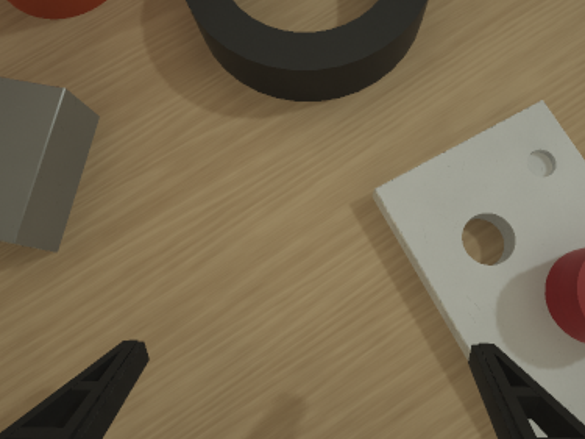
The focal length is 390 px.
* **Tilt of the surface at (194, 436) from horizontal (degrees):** 0°
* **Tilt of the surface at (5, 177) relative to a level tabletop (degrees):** 0°
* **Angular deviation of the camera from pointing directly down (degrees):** 14°
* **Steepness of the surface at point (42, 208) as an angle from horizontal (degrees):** 90°
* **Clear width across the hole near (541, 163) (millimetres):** 12 millimeters
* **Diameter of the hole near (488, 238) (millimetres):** 21 millimeters
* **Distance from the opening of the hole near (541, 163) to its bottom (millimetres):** 3 millimeters
